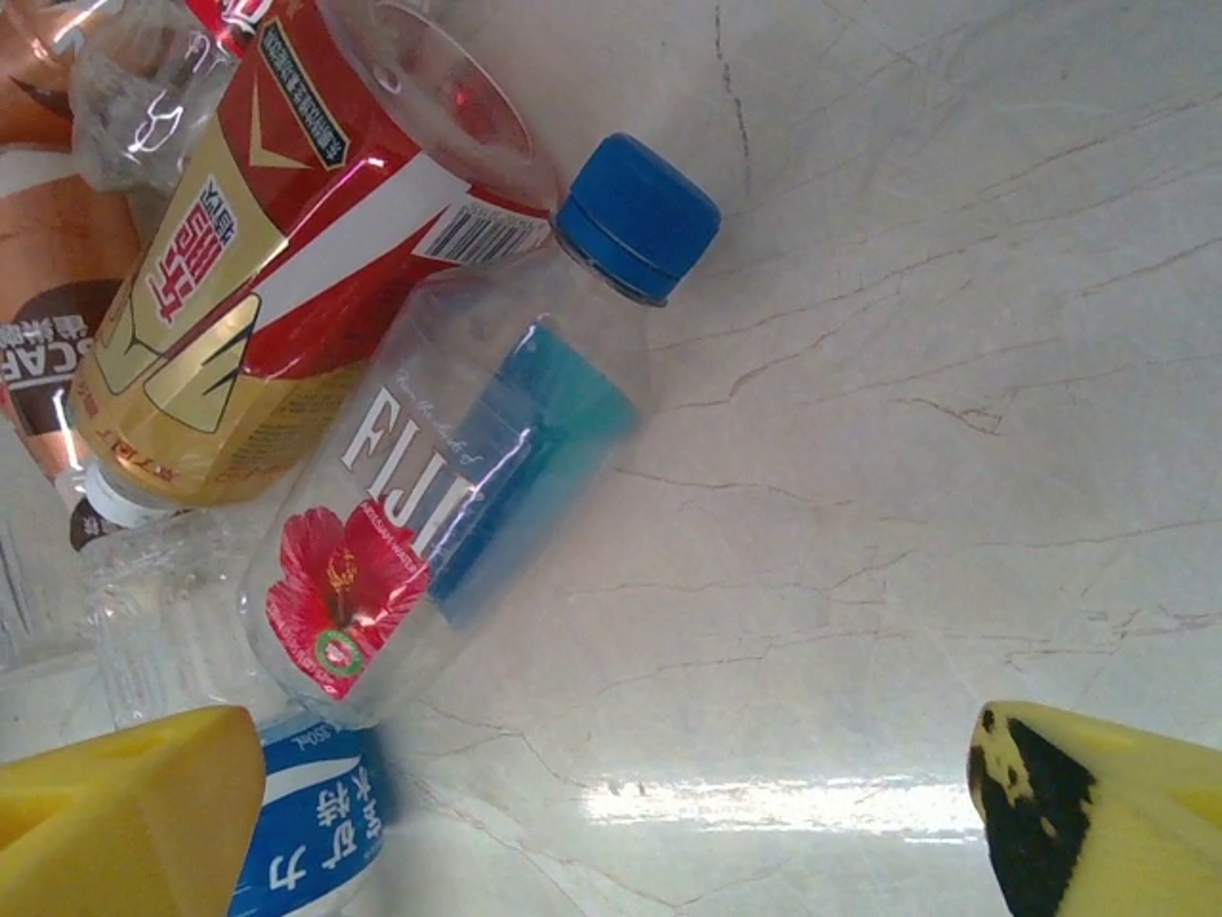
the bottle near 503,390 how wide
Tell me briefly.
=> Best guess: 2.3 inches.
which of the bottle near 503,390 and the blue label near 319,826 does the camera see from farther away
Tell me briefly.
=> The blue label, by depth.
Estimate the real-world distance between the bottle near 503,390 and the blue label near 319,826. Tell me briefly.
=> ~5.8 inches
